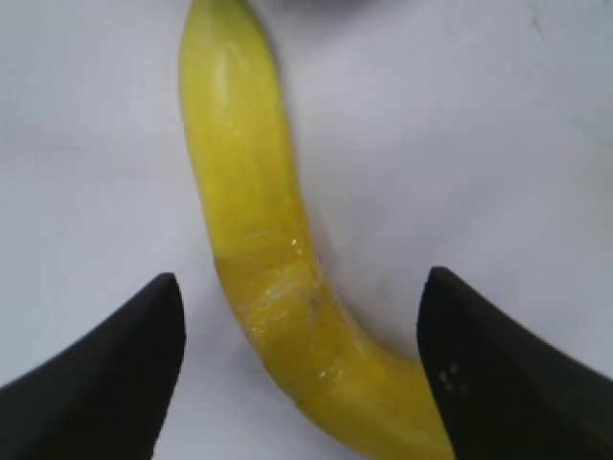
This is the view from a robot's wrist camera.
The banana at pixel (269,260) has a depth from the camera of 13.3 cm.
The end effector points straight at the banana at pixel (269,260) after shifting 0.9 cm to the left and 0.6 cm up.
